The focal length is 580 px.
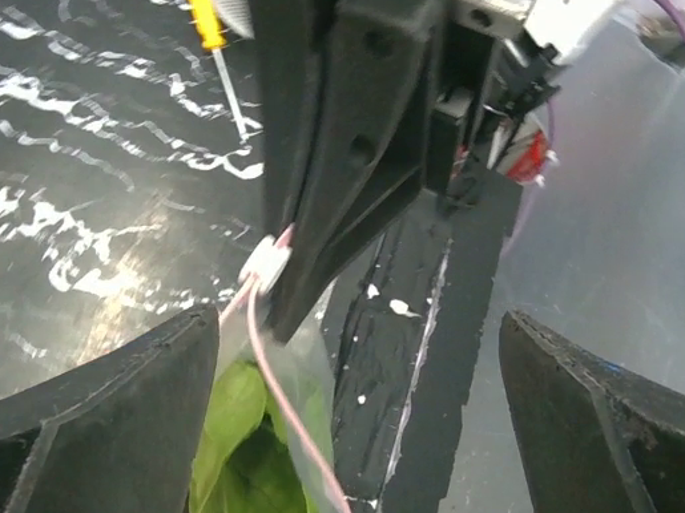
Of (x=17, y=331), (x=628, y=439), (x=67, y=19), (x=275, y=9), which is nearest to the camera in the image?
(x=628, y=439)

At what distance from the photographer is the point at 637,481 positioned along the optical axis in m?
0.072

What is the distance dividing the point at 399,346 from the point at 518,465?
0.498 feet

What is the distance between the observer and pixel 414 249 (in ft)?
1.805

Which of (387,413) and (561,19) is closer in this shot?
(561,19)

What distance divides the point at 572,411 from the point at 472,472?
44.3cm

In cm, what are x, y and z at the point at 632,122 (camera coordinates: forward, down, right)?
(68.8, -16.5, 35.7)

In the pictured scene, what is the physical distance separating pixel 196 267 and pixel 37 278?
118 millimetres

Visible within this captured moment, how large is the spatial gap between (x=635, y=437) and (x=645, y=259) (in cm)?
63.4

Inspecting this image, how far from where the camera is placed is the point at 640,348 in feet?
1.939

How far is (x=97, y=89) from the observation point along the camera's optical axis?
0.509m

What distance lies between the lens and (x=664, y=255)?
2.096ft

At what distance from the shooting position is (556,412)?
10.2cm

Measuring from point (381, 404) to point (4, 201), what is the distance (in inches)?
13.66

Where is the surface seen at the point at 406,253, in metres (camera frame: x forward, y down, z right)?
(0.547, -0.003, 0.061)

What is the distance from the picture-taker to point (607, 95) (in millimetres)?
689

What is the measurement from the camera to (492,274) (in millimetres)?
564

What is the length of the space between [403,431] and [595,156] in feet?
1.290

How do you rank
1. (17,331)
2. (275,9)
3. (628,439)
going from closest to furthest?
(628,439) < (275,9) < (17,331)

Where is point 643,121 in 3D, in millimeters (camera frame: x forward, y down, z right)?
(694, -168, 374)

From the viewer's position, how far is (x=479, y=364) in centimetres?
53.2

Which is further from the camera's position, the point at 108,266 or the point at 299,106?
the point at 108,266

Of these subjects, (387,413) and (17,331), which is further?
(387,413)
